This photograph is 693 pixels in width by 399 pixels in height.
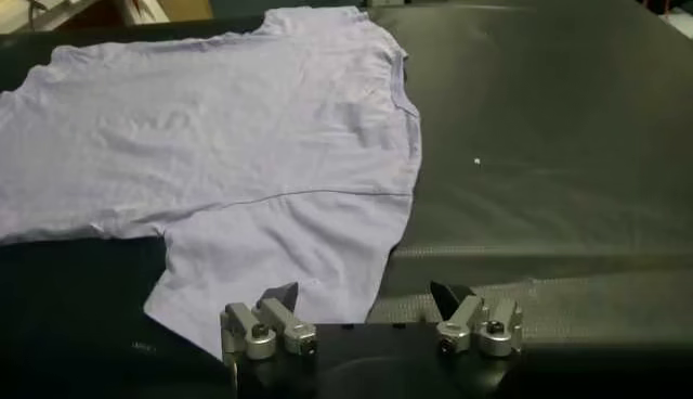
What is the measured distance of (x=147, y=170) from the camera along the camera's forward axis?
1.153ft

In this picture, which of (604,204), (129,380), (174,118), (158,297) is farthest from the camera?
(174,118)

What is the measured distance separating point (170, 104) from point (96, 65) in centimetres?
19.5

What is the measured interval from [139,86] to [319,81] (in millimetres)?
244

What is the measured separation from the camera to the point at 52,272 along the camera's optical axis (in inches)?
11.09

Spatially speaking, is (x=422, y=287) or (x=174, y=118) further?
(x=174, y=118)

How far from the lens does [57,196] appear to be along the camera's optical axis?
0.332m

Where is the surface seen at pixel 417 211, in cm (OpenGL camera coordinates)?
(6.0, -0.6, -31.1)

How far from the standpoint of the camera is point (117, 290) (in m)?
0.267

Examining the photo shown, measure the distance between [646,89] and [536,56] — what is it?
0.144 metres

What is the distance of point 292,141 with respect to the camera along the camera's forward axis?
374 millimetres

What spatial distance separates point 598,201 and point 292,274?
27.4cm

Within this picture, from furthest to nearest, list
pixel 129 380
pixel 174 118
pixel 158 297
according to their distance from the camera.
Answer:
pixel 174 118 > pixel 158 297 > pixel 129 380

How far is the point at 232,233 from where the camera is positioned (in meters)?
0.284

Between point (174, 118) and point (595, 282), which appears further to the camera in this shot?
point (174, 118)

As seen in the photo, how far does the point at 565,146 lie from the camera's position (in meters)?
0.372

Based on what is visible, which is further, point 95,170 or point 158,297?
point 95,170

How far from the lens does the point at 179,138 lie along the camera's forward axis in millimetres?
385

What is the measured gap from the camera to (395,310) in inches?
9.77

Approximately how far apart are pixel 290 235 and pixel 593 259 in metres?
0.236

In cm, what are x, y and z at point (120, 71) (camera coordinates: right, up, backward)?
(-32.6, 19.2, -50.5)

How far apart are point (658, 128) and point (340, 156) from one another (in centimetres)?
34.8

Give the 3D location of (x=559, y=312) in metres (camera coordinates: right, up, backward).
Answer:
(0.145, -0.074, -0.243)
